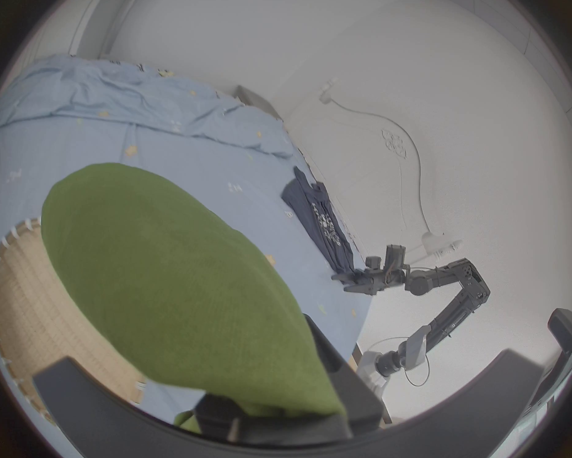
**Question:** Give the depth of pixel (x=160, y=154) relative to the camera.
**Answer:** Depth: 32 cm.

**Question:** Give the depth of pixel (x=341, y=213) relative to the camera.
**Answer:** Depth: 104 cm.

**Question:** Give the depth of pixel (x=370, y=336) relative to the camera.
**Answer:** Depth: 93 cm.

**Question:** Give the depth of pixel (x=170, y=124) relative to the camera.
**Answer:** Depth: 36 cm.

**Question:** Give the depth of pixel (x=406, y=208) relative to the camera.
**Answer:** Depth: 79 cm.

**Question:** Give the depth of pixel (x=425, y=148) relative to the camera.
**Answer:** Depth: 66 cm.

